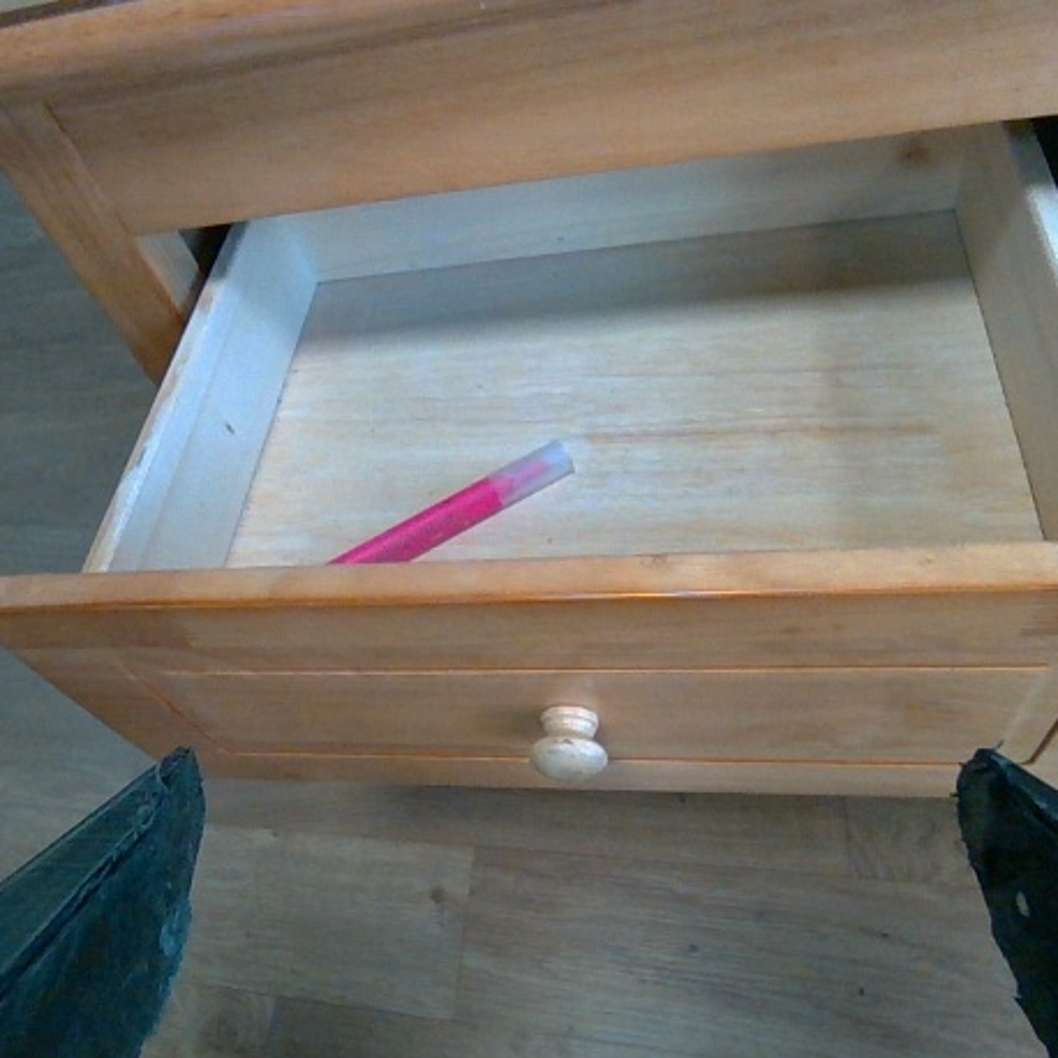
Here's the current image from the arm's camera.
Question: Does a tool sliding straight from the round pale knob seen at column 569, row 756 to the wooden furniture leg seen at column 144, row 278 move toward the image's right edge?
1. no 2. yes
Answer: 1.

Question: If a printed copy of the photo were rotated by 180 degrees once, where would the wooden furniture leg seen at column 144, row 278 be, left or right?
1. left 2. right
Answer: 2.

